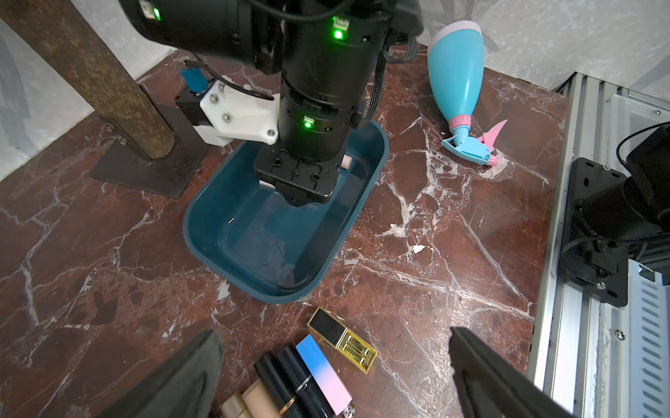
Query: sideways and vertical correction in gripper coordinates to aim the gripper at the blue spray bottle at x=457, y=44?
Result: 19.1 cm right / 13.5 cm up
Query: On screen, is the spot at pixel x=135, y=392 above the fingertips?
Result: no
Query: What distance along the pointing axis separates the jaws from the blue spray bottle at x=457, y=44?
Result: 36.6 cm
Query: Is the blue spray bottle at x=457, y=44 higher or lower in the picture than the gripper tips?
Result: higher
